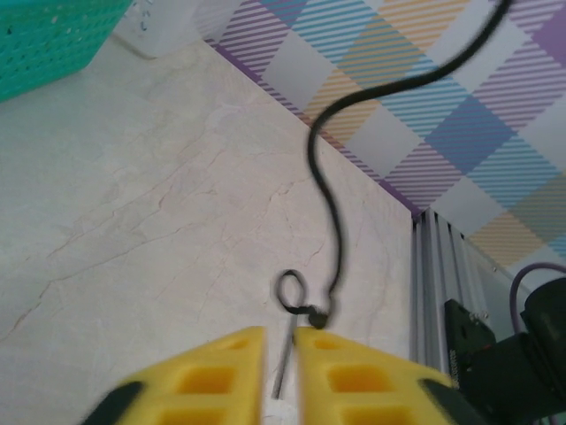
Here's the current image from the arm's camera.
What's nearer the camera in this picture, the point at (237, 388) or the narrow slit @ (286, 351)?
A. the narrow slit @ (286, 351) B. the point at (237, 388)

B

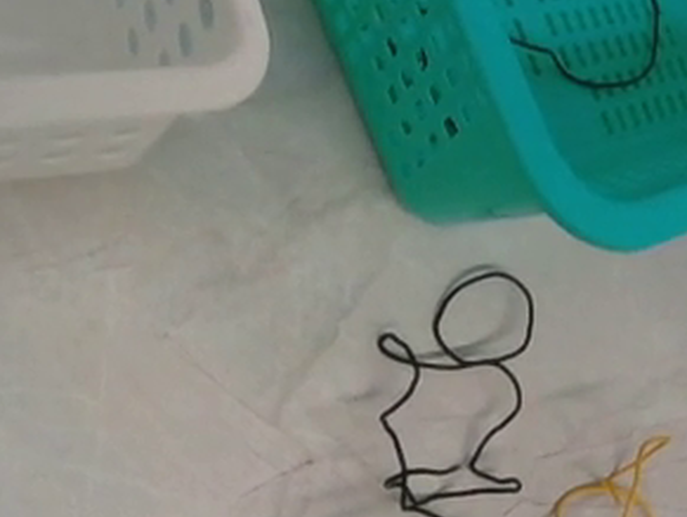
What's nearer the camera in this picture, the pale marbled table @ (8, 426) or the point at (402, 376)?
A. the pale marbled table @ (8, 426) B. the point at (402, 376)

A

